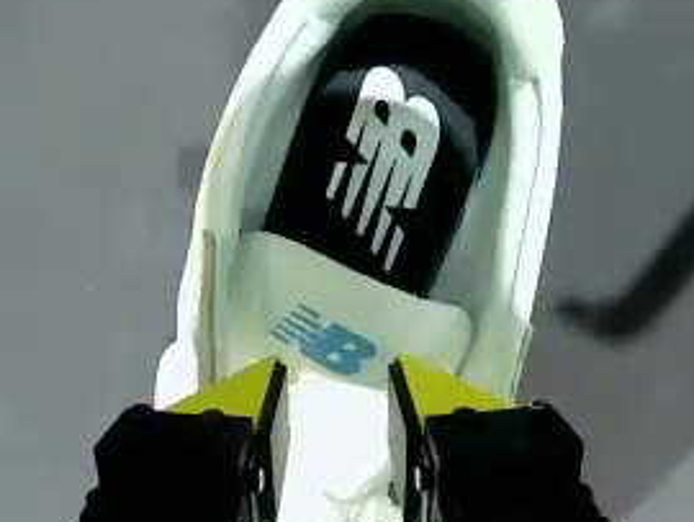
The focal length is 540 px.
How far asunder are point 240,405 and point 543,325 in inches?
6.18

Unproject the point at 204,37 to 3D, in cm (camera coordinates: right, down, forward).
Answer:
(-5.6, -8.6, 19.6)

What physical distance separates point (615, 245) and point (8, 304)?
27.4cm

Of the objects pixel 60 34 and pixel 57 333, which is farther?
pixel 57 333

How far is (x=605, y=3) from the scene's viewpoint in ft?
0.614

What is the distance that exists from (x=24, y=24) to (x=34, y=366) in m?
0.160

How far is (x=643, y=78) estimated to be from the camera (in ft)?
0.635

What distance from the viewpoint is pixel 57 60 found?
19.9 centimetres

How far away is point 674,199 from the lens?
205mm

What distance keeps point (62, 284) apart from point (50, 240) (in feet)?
0.066

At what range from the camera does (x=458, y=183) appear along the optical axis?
6.46 inches

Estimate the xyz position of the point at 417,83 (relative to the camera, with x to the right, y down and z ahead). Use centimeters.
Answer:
(2.2, -5.3, 15.6)

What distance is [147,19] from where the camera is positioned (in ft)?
0.638

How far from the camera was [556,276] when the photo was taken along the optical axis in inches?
8.39

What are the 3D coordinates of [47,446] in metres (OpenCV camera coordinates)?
(-0.151, 0.102, 0.241)

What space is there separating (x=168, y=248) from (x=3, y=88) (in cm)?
10.8

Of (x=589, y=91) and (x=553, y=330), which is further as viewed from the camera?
(x=553, y=330)

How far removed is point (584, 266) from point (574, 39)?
0.092 metres

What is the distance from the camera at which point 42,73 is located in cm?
20.0

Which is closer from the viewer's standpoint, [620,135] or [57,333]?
[620,135]

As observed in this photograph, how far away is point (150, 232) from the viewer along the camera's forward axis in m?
0.214
